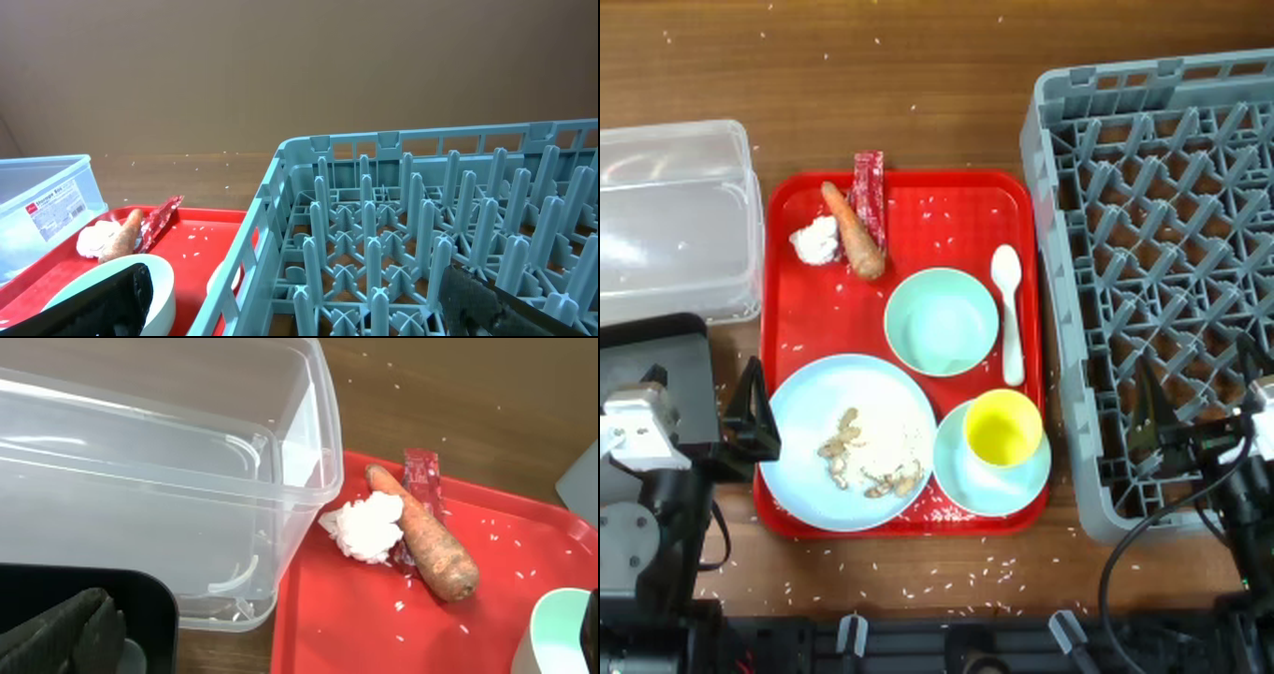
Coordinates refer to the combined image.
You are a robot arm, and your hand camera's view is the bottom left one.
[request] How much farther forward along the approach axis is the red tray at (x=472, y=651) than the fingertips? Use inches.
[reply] 6 inches
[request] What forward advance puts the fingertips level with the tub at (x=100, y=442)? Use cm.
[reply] 24 centimetres
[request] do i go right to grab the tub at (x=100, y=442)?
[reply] no
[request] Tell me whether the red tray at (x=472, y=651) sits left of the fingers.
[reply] no
